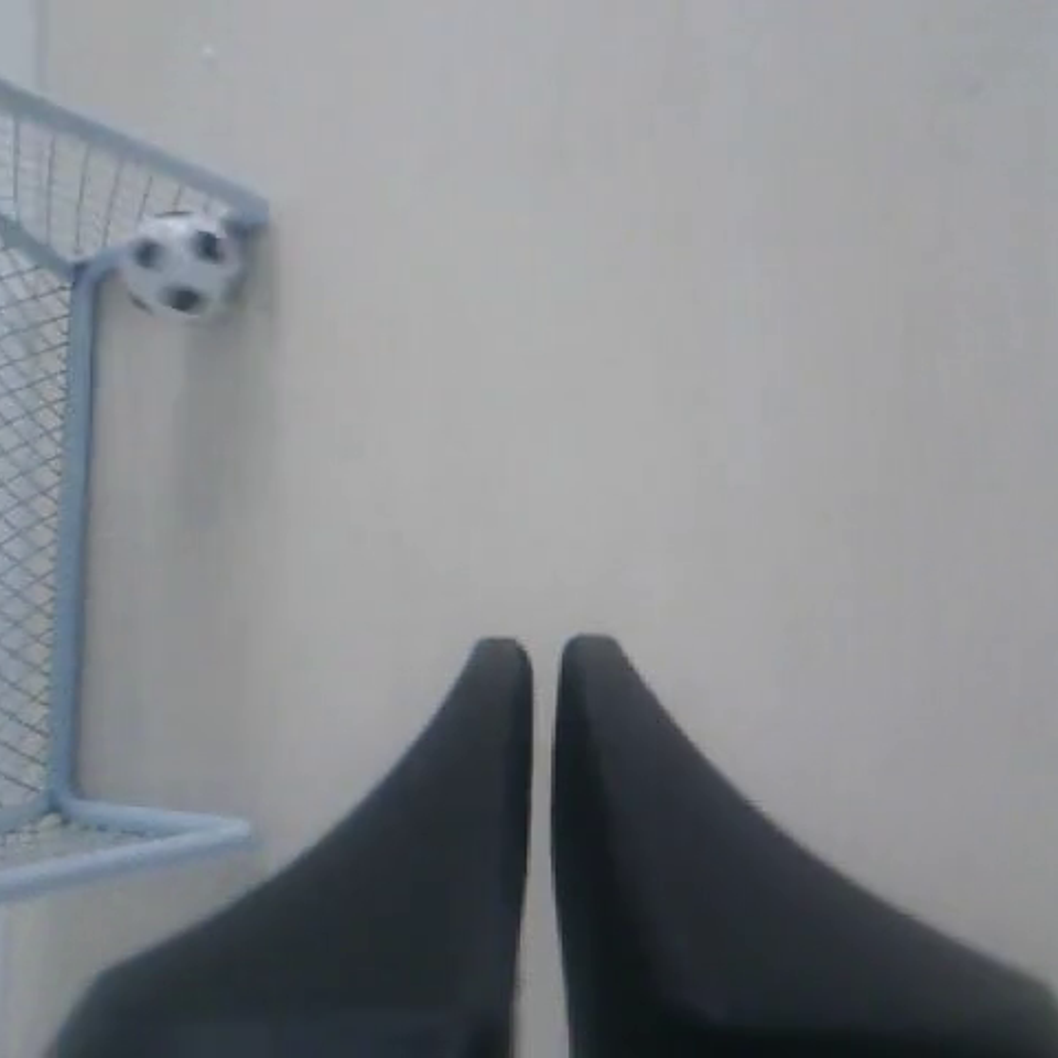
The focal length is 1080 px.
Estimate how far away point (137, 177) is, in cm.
37.5
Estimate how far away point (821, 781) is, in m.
0.249
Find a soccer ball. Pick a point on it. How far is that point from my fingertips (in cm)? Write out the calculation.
Where the fingertips would meet: at (561, 769), depth ≈ 12.0 cm
Soccer ball: at (181, 265), depth ≈ 35.8 cm
Forward = object depth - fingertip depth = 35.8 - 12.0 = 23.8 cm
Right of the fingertips ≈ -12.2 cm
Down from the fingertips ≈ -10.2 cm
Distance = √(forward² + right² + down²) = √(23.8² + (-12.2)² + (-10.2)²) = 28.6 cm
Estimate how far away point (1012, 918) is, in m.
0.227
